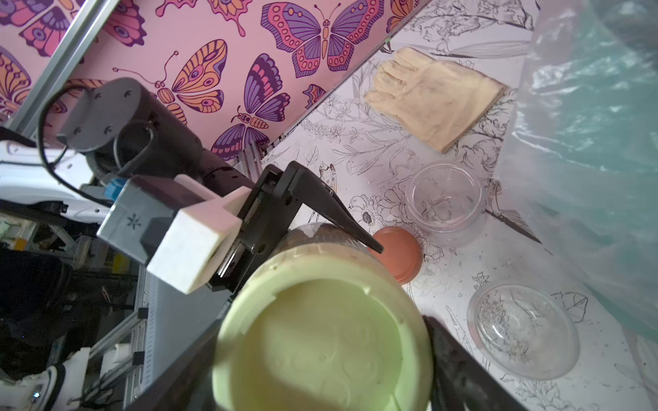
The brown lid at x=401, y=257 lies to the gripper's right.
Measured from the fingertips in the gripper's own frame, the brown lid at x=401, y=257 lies 11.4 cm right, 13.6 cm down and 21.3 cm forward.
